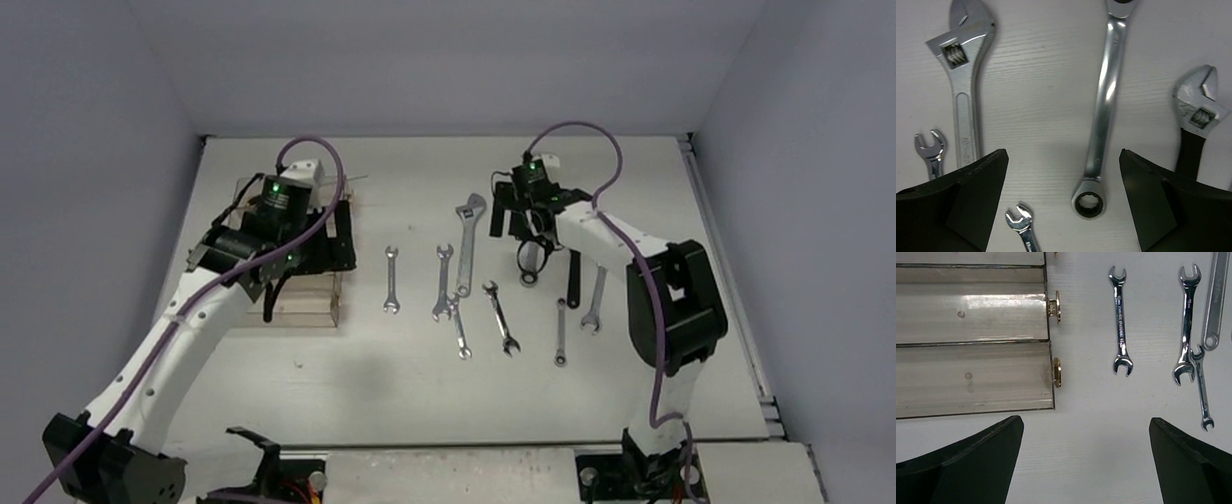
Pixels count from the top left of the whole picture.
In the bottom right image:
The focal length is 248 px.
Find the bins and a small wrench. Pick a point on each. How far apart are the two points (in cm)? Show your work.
Bins: at (972, 373), depth ≈ 32.3 cm
Small wrench: at (1121, 321), depth ≈ 34.5 cm
Gap in the image plane ≈ 21.2 cm
Depth gap = 34.5 - 32.3 = 2.2 cm
Distance = sqrt(gap in the image plane^2 + depth gap^2) = sqrt(21.2^2 + 2.2^2) = 21.3 cm
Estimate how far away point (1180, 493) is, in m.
0.098
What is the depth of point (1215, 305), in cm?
36.1
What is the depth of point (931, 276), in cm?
29.9
